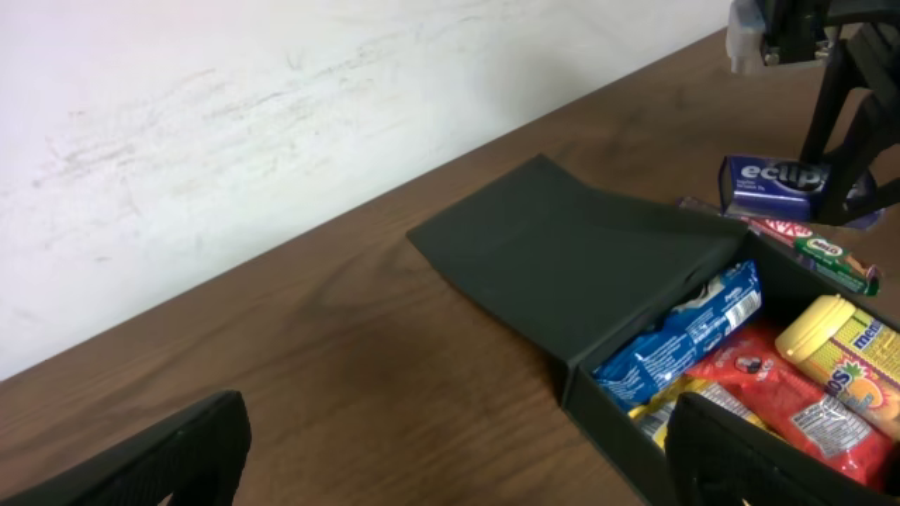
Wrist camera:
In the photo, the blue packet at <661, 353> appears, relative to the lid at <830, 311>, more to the left.
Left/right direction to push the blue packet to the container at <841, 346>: right.
